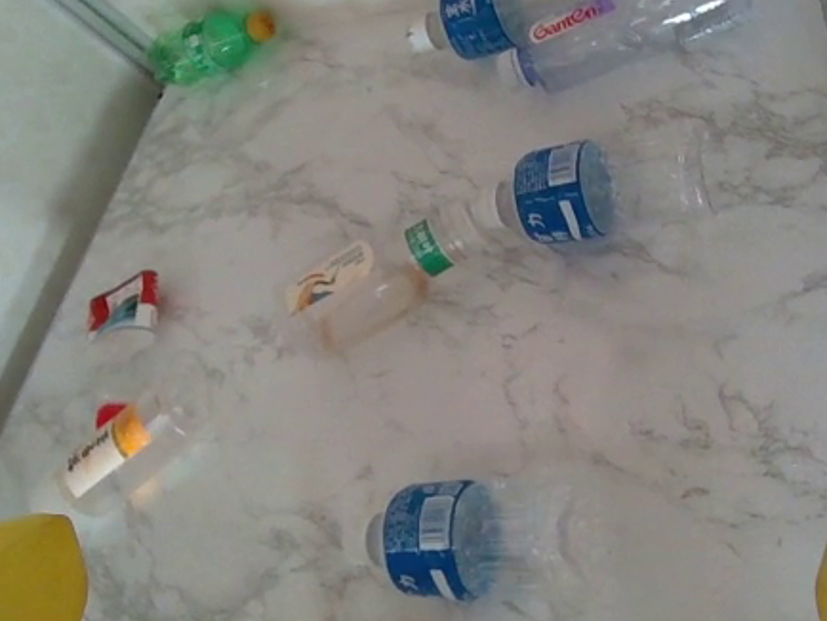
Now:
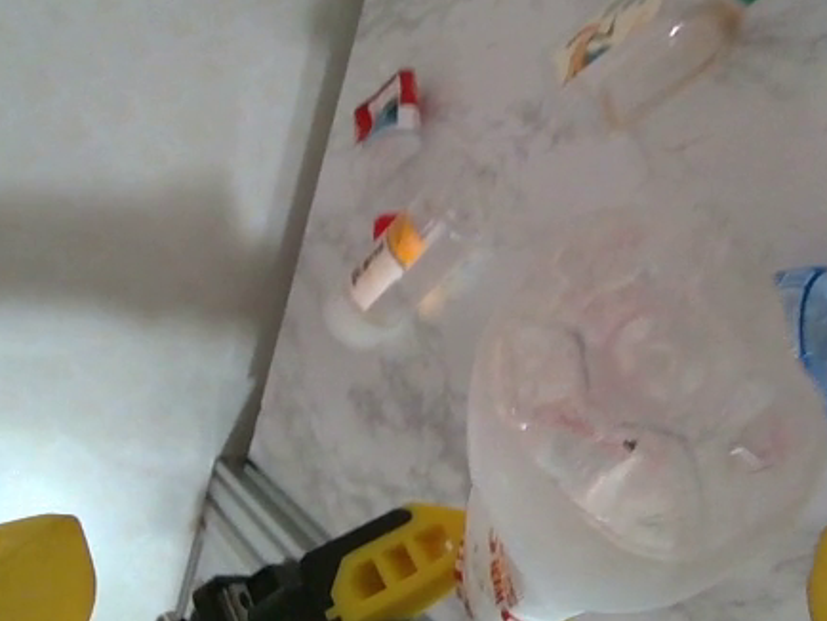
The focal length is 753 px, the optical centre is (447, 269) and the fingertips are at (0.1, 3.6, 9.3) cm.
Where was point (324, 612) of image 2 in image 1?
out of view
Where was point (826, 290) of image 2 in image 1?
[469, 497]
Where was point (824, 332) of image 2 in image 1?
[466, 529]
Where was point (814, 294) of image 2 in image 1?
[462, 500]
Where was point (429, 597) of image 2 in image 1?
out of view
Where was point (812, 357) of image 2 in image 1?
[457, 548]
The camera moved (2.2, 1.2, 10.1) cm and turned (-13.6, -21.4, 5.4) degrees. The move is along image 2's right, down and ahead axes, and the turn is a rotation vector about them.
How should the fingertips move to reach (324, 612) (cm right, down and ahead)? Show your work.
Same point in image 1: out of view, so can't triangulate
Depth ≈ 22.8 cm
Right of the camera = (x - centre x) · depth / focal length = (324 - 447) · 22.8 / 753 = -3.7 cm
Down from the camera = (y - centre y) · depth / focal length = (612 - 269) · 22.8 / 753 = 10.4 cm
Offset = (right, down, depth) - fingertips = (-3.7, 10.4, 22.8) - (0.1, 3.6, 9.3) = (-3.8, 6.8, 13.5) cm
Would closing now pinch that exact spot? no
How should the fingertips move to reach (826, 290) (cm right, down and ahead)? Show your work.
Same point in image 1: (469, 497)
Lens distortion: too large to triangulate
Depth ≈ 30.7 cm
Right of the camera ≈ 15.6 cm
Down from the camera ≈ 0.9 cm
Offset = (right, down, depth) - fingertips = (15.6, 0.9, 30.7) - (0.1, 3.6, 9.3) = (15.5, -2.7, 21.4) cm
Would closing now pinch that exact spot? no
